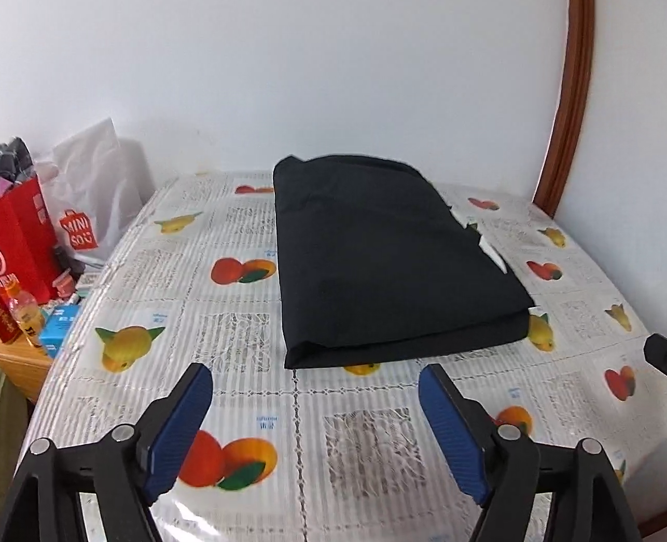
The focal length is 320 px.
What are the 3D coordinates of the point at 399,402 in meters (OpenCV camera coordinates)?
(0.058, 0.114, 0.259)

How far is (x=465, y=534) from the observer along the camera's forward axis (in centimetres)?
16.1

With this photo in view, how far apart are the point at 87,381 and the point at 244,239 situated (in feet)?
0.935

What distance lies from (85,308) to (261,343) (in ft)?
0.766

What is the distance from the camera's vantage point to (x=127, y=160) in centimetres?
57.8

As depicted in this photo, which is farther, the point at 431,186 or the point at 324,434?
the point at 431,186

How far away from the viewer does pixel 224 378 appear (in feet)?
0.854

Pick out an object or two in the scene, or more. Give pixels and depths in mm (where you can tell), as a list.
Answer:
- wooden nightstand [17, 359]
- black garment [388, 265]: 323 mm
- red paper bag [12, 239]
- fruit-print cloth [238, 390]: 253 mm

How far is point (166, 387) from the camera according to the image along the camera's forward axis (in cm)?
24.3

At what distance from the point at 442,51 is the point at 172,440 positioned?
29.36 inches

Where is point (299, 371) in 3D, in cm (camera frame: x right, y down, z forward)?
(-3.0, 9.0, 27.5)

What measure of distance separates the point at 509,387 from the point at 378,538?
0.642 ft

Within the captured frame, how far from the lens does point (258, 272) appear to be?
38.7 centimetres

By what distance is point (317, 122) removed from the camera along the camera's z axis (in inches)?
23.93

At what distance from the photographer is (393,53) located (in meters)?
0.534

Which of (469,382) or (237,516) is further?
(469,382)

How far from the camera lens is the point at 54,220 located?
1.610ft

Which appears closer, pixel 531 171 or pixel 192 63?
pixel 192 63
